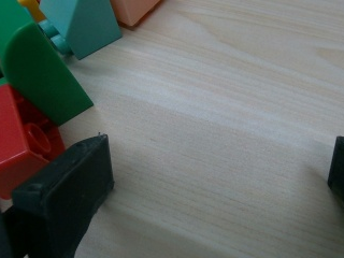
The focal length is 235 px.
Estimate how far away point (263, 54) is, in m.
0.132
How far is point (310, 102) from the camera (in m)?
0.117
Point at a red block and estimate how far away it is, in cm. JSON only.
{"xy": [4, 142], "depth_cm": 7.2}
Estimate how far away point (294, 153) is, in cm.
10.4
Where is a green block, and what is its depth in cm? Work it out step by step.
Position in the image: (31, 69)
Opposite edges: (3, 73), (48, 42)
Apparent size = sqrt((48 - 3)**2 + (73 - 42)**2) = 55 px
True size ~ 1.8 cm
Distance from the camera = focal length * true size / apparent size = 235 * 1.8 / 55 = 7.7 cm
